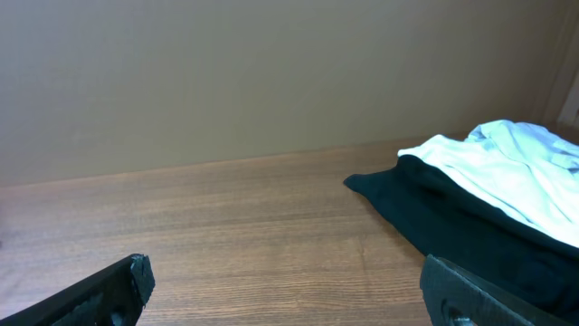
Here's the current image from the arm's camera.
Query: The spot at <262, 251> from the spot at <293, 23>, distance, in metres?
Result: 0.381
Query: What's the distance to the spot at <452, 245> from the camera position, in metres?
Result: 0.330
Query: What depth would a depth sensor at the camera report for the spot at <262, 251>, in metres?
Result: 0.374
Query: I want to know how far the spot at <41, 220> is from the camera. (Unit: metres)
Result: 0.511
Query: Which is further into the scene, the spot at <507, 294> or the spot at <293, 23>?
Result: spot at <293, 23>
